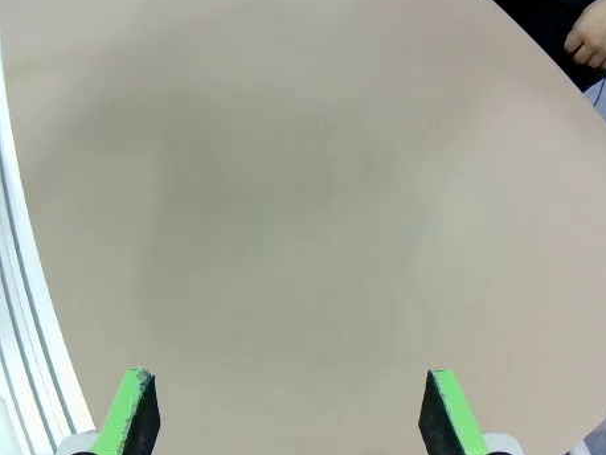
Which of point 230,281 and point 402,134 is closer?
point 230,281

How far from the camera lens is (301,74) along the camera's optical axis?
47.3 cm

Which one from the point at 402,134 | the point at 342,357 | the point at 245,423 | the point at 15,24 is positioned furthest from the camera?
the point at 15,24

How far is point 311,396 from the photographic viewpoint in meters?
0.34

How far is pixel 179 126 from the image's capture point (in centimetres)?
44.0

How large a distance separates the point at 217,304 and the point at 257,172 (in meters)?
0.12

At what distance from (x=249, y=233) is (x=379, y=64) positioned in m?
0.24

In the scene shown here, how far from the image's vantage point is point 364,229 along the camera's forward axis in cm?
40.0

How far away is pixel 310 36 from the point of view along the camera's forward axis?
19.65 inches

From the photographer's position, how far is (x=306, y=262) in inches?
15.19

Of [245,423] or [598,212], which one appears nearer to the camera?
[245,423]

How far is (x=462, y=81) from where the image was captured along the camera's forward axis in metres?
0.48

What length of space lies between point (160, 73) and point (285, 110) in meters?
0.14

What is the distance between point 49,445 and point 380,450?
1.191ft

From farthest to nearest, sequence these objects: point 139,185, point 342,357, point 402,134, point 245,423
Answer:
point 402,134 → point 139,185 → point 342,357 → point 245,423

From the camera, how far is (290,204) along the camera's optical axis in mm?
408

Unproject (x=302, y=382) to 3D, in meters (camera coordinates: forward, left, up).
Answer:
(0.344, 0.000, -0.116)

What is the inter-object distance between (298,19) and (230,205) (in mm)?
249

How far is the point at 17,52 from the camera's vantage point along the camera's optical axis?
49.1 cm

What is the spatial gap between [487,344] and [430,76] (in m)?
0.28

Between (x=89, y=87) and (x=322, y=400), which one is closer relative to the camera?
(x=322, y=400)

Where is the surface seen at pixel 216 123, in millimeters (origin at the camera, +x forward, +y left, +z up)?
(442, 81, 99)

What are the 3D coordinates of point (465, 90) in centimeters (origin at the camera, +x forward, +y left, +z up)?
(47.5, -17.2, 14.6)
